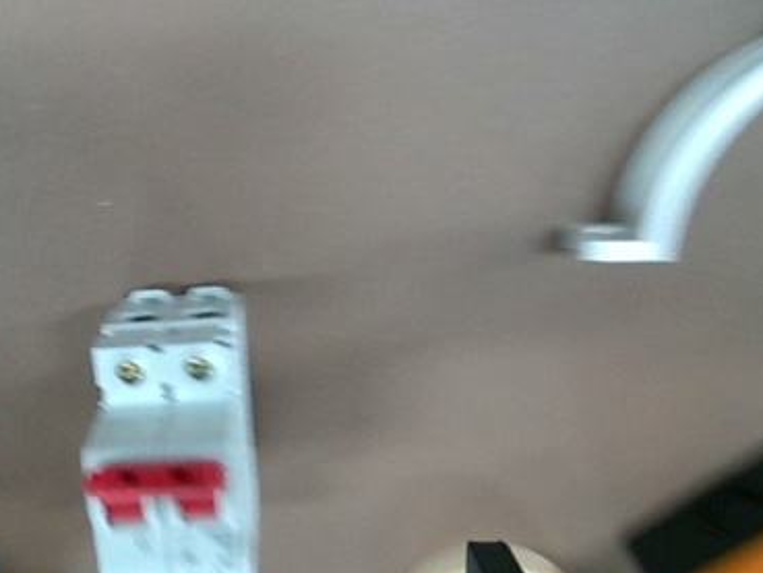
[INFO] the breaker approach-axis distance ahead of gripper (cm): 2.3
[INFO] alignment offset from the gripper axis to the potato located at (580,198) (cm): No potato in this image.
